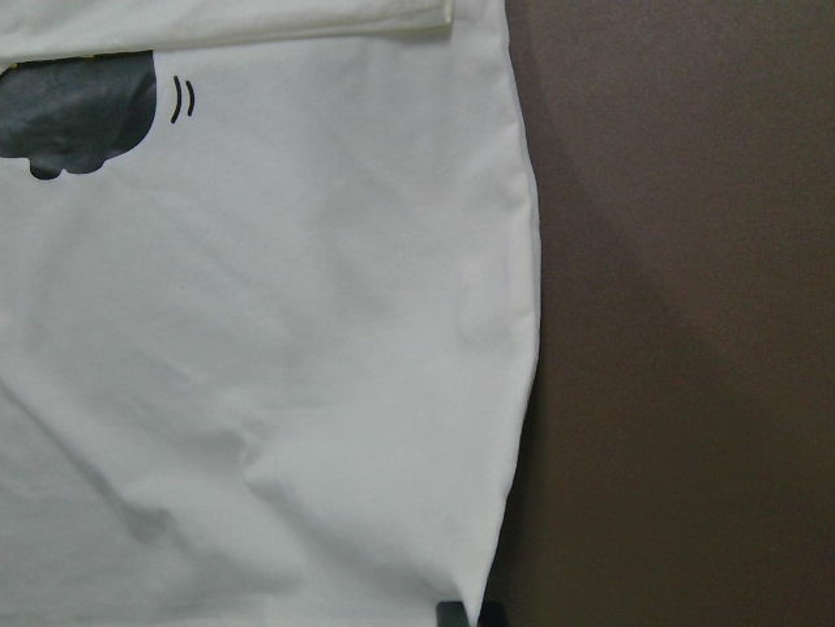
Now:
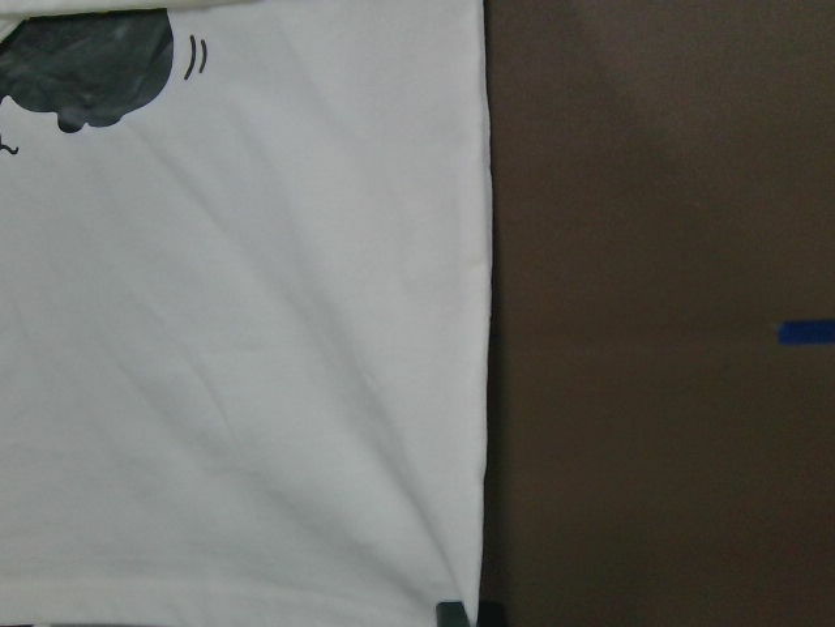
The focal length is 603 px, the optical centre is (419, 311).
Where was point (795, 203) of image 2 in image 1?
out of view
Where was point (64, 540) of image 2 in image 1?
out of view
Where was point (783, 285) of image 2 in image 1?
out of view
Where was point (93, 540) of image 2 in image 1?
out of view
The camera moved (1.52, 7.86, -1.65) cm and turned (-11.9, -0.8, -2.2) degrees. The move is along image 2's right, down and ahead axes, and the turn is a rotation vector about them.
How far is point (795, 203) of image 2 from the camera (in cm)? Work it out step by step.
In image 1: out of view, so can't triangulate
Estimated depth ≈ 23.3 cm
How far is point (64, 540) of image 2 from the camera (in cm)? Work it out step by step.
In image 1: out of view, so can't triangulate
Estimated depth ≈ 29.6 cm
